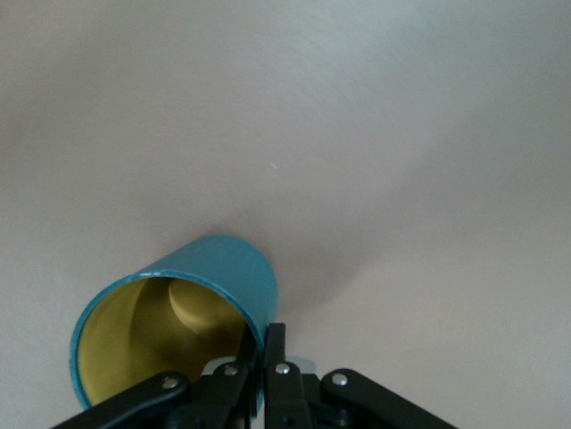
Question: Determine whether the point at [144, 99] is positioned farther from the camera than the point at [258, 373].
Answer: yes

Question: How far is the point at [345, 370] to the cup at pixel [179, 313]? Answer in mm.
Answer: approximately 136 mm

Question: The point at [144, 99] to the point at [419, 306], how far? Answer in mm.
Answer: approximately 229 mm

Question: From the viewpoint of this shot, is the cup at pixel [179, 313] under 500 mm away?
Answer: yes

